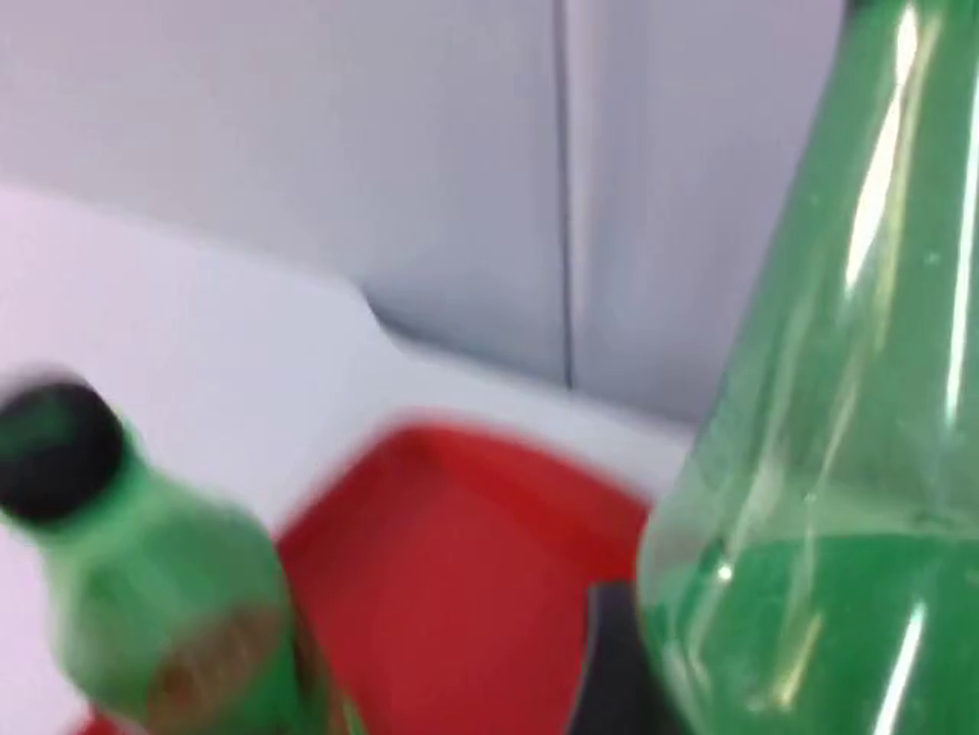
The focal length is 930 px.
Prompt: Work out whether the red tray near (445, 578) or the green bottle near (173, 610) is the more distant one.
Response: The red tray.

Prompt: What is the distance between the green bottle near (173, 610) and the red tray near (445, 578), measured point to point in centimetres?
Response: Approximately 22.2 cm.

